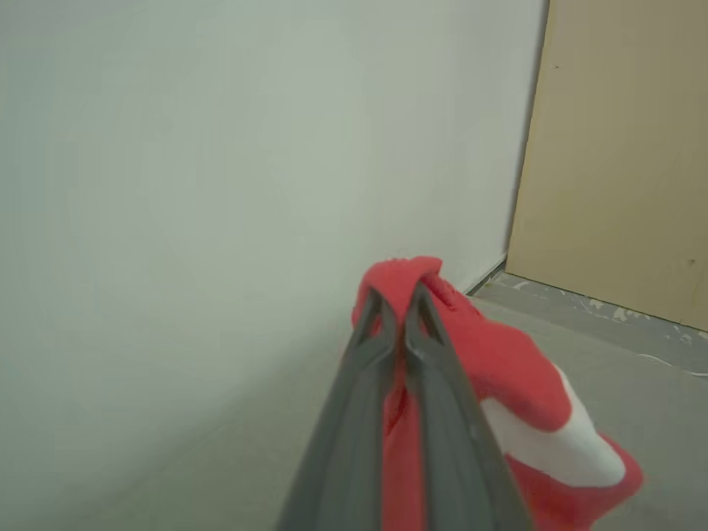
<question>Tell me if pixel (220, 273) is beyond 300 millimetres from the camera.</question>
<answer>yes</answer>
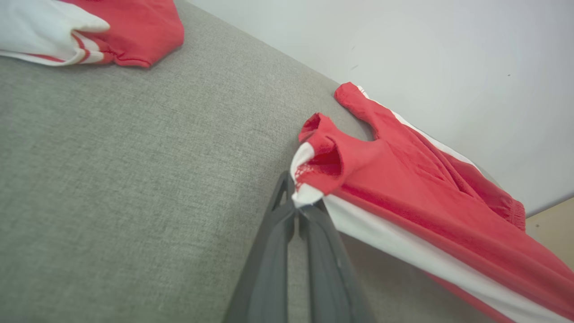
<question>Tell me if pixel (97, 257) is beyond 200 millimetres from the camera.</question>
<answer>no</answer>
